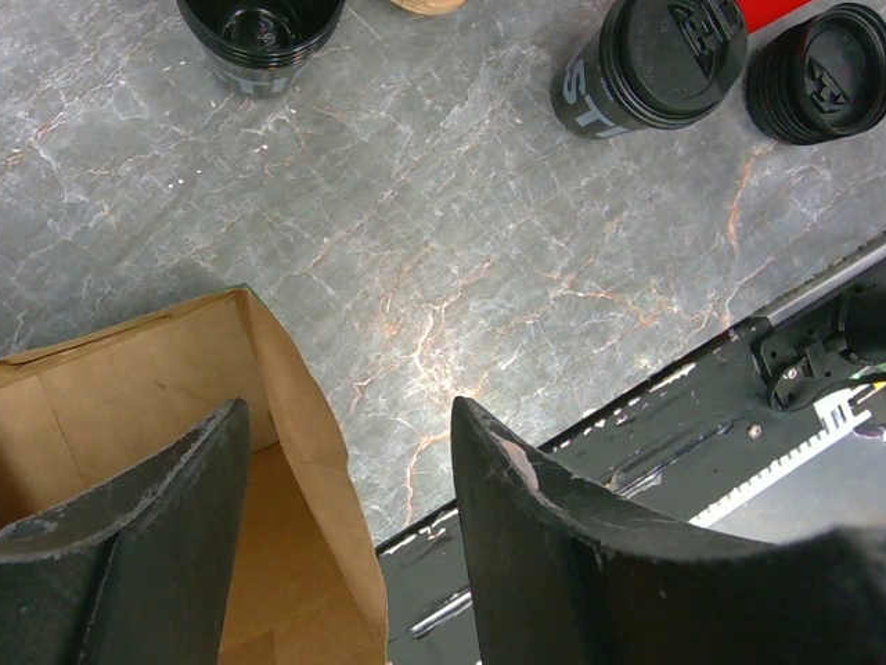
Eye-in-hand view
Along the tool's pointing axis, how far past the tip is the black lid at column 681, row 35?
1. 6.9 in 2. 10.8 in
2
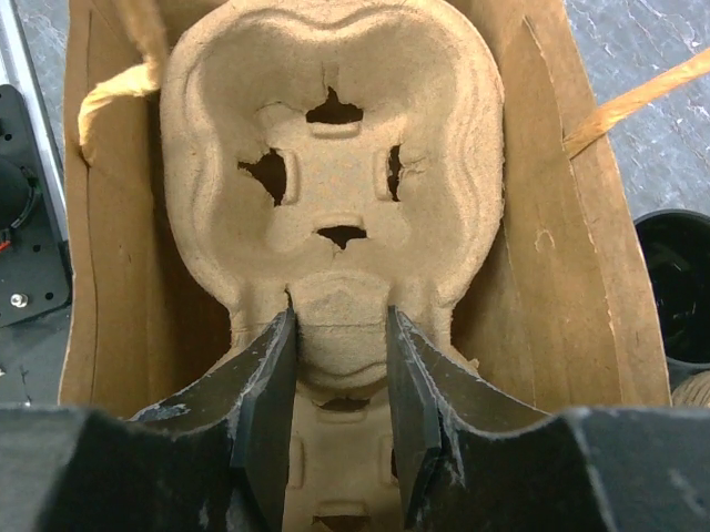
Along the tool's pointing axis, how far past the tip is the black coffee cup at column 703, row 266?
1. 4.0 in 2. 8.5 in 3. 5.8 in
1
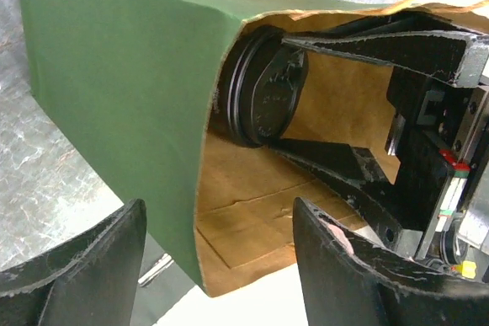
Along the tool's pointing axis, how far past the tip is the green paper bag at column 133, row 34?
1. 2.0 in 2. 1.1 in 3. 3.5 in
1
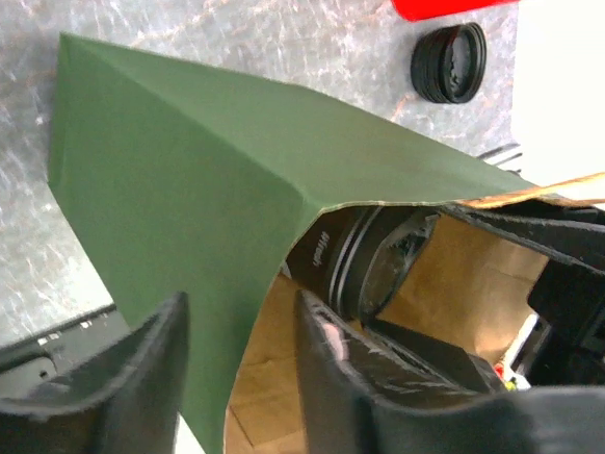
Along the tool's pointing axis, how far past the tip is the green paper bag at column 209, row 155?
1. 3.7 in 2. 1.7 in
2
